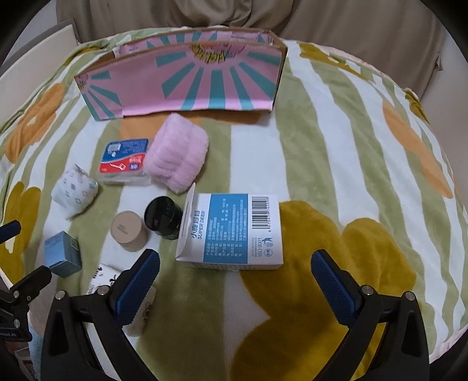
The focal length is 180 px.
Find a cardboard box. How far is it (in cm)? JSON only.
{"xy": [226, 230], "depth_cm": 14.4}
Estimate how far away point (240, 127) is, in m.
0.227
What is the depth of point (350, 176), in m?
0.211
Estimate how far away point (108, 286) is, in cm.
6.5
